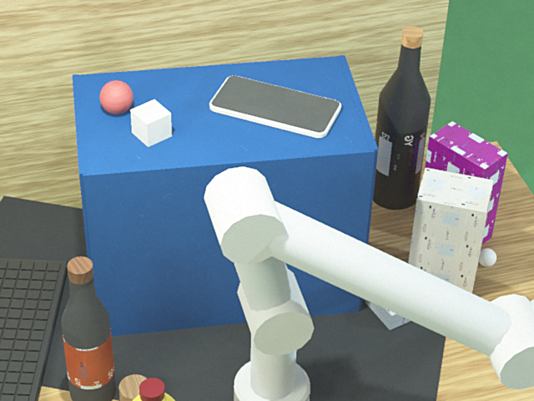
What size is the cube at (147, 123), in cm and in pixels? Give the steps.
Actual span ≈ 5.8 cm
Endpoints: (131, 131), (171, 114)
Span in the image = √((171 − 131)² + (131 − 114)²) = 43 px
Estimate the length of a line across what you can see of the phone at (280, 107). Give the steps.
Actual span ≈ 16.0 cm
Endpoints: (217, 92), (333, 120)
Span in the image = √((333 − 217)² + (120 − 92)²) = 119 px
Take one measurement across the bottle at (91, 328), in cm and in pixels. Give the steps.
Actual span ≈ 5.8 cm
Endpoints: (62, 331), (110, 327)
Span in the image = √((110 − 62)² + (331 − 327)²) = 48 px
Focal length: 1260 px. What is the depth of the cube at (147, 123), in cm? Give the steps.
Depth = focal length × actual span / span in the image = 1260 × 5.8 / 43 = 170.0 cm
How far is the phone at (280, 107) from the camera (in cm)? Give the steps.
Depth = focal length × actual span / span in the image = 1260 × 16.0 / 119 = 169.4 cm
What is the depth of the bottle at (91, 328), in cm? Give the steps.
Depth = focal length × actual span / span in the image = 1260 × 5.8 / 48 = 152.2 cm
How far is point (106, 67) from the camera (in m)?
2.088
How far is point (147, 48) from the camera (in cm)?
208.7
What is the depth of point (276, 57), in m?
2.175
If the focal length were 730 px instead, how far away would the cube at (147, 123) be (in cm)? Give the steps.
Depth = focal length × actual span / span in the image = 730 × 5.8 / 43 = 98.5 cm
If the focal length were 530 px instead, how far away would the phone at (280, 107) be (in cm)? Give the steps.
Depth = focal length × actual span / span in the image = 530 × 16.0 / 119 = 71.3 cm
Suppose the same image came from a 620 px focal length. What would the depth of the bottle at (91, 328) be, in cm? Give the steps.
Depth = focal length × actual span / span in the image = 620 × 5.8 / 48 = 74.9 cm
